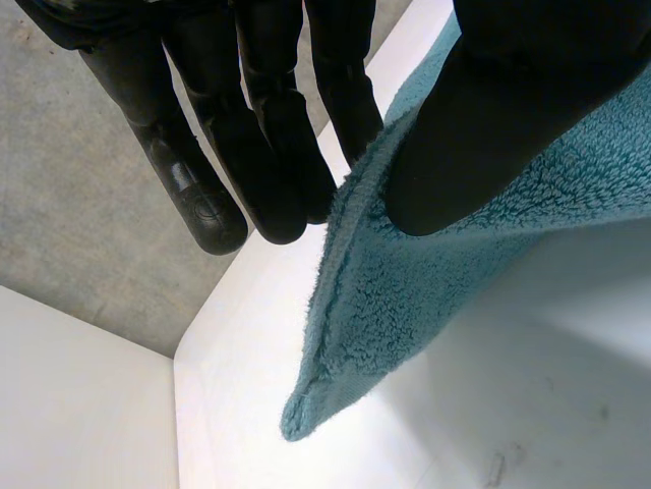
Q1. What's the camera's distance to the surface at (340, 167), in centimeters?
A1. 57.1

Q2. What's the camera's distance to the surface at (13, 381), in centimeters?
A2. 43.5

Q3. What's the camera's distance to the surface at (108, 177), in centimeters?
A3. 59.9

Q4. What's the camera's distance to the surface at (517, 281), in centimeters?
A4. 22.5

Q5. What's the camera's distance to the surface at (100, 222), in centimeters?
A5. 61.1

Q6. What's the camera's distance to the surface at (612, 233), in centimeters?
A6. 20.0

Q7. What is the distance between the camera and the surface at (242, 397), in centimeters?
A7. 41.8

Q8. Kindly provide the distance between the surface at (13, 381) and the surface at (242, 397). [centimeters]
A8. 25.6

